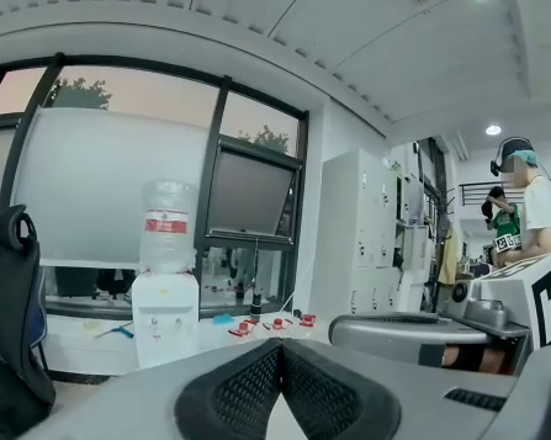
The actual distance between the spot at x=386, y=263 and the spot at x=139, y=301 is close to 1.7 meters.
The actual distance between the spot at x=144, y=167 and the spot at x=379, y=117 is close to 2.7 meters.
The actual distance between the spot at x=321, y=258 and the spot at x=372, y=158 is close to 0.9 meters.
The spot at x=379, y=117 is at a depth of 2.2 meters.
The distance between the lens and the spot at x=372, y=158 is 1.4 meters.
In this image, the depth of the spot at x=144, y=167 is roughly 1.3 meters.
